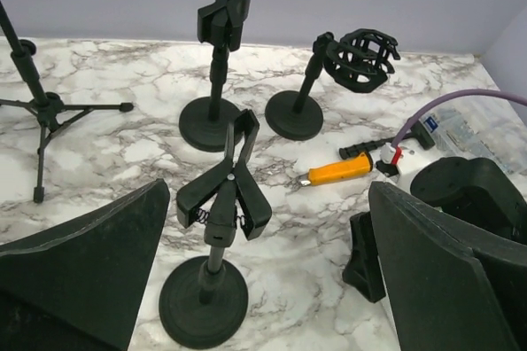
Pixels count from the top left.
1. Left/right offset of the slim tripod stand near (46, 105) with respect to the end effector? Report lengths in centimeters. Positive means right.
-31.3
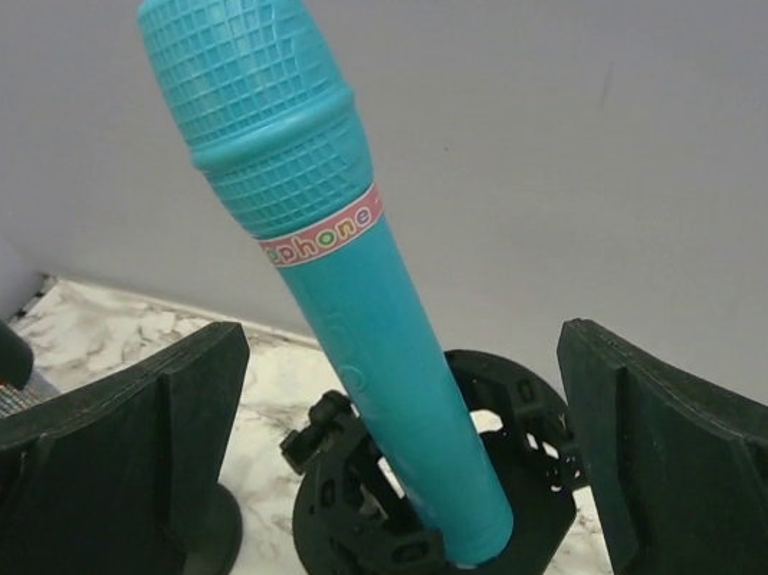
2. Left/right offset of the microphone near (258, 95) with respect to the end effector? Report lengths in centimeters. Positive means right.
-3.0
